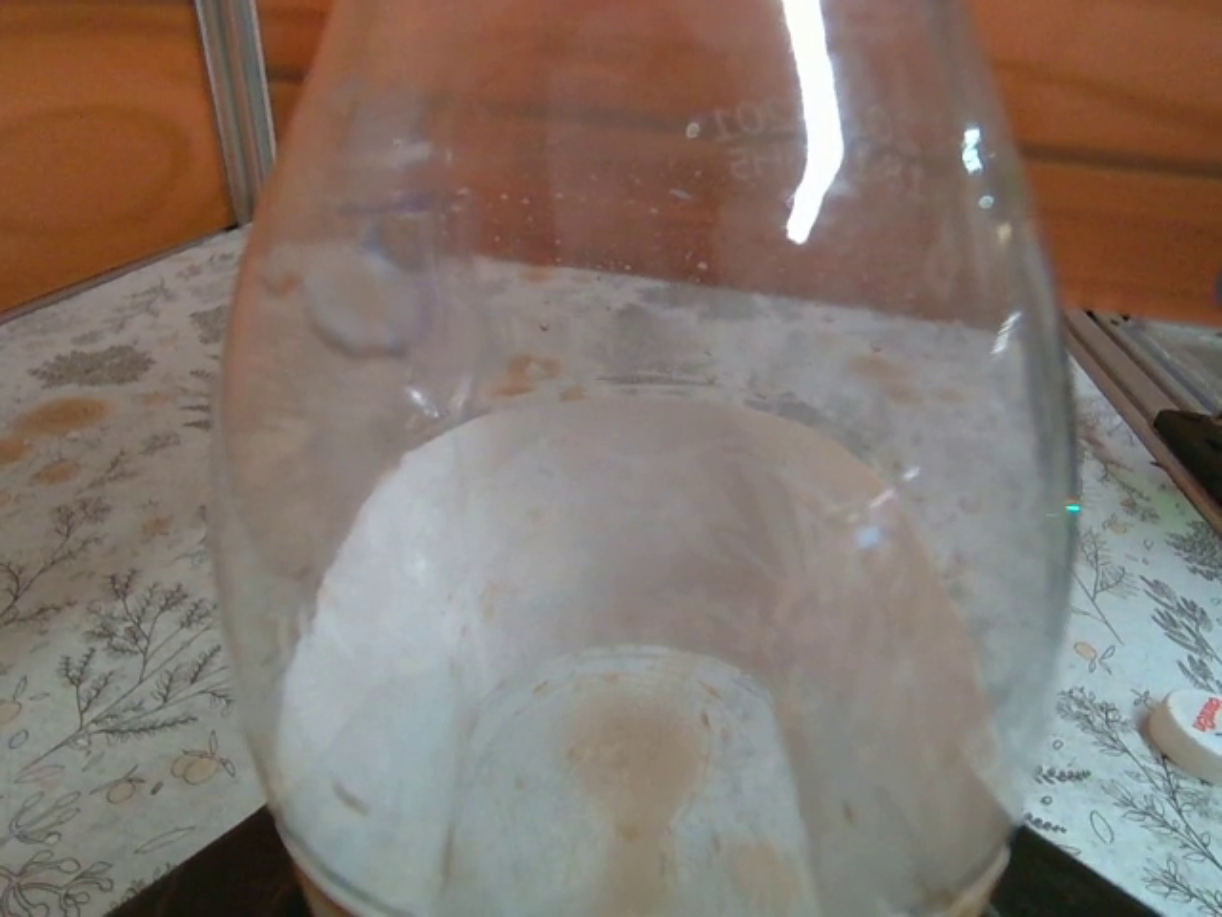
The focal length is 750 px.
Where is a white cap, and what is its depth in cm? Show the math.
Position in the image: (1186, 725)
Edge pixels: (1185, 690), (1185, 770)
Size in pixels = 770 − 690 = 80 px
True size ≈ 2.7 cm
Distance from the camera = focal length × true size ÷ size in pixels = 750 × 2.7 ÷ 80 = 25.3 cm
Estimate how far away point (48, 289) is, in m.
0.550
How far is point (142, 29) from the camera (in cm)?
58.7
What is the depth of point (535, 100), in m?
0.288
